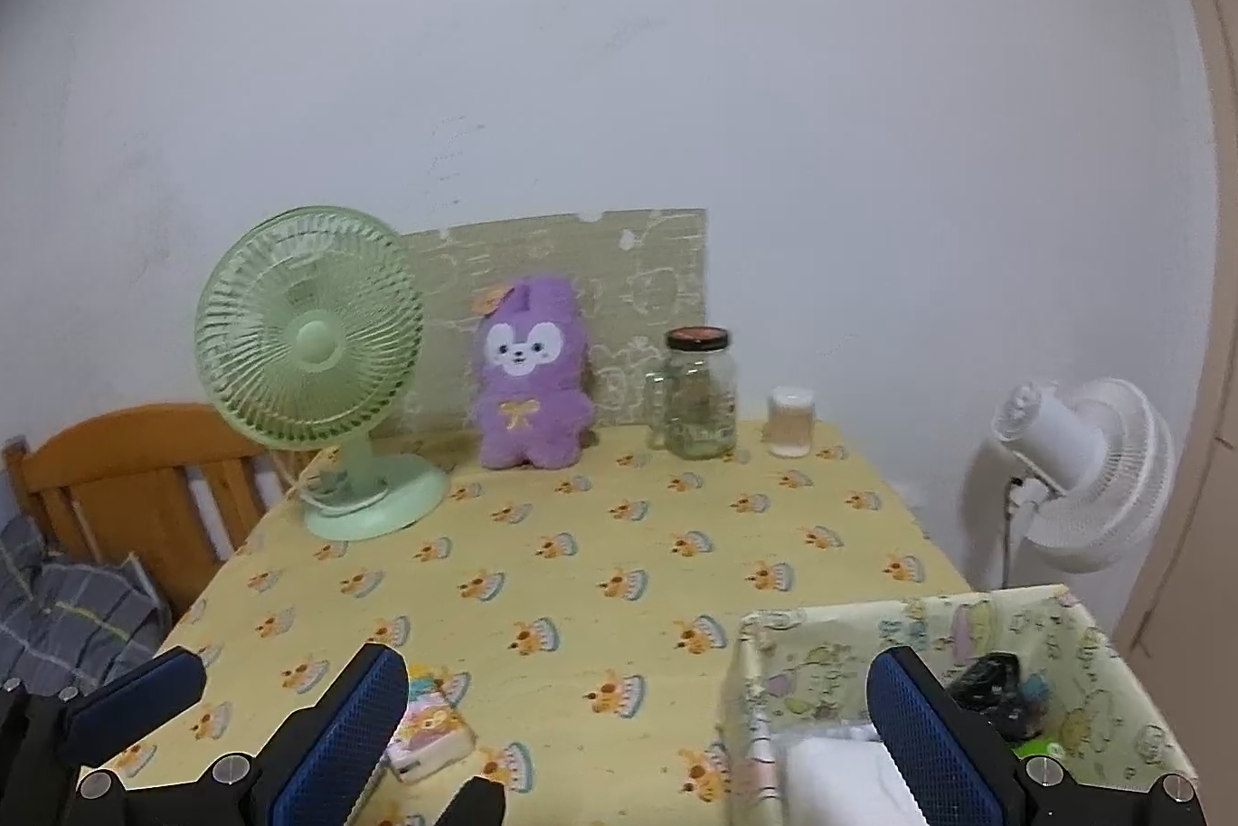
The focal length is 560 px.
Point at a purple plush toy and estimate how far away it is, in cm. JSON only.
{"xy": [532, 408], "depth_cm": 59.9}
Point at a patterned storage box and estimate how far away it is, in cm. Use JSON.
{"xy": [798, 669], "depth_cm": 25.9}
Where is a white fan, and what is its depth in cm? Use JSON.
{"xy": [1094, 445], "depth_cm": 55.4}
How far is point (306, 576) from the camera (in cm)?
45.5
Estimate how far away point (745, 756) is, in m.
0.194
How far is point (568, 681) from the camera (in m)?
0.348
